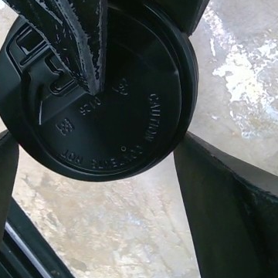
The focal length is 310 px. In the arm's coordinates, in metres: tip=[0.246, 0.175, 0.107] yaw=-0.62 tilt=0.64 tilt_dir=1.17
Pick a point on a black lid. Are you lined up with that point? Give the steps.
Black lid: pixel (109, 117)
Going straight down, the gripper lands at: (96, 135)
Offset right in the image: about 0.010 m
Offset up in the image: about 0.017 m
Image right, in the arm's axes = (cos(yaw), sin(yaw)) = (cos(-0.62), sin(-0.62)) = (0.814, -0.581)
Image up, in the arm's axes = (-sin(yaw), cos(yaw)) = (0.581, 0.814)
Move = offset right * image right + offset up * image up = 0.010 * (0.814, -0.581) + 0.017 * (0.581, 0.814) = (0.018, 0.008) m
Goal = tip + move = (0.246, 0.175) + (0.018, 0.008) = (0.264, 0.183) m
Distance to move = sqrt(0.018^2 + 0.008^2) = 0.01970 m
Lined up (within 0.02 m)? 0.01970 < 0.02, so yes
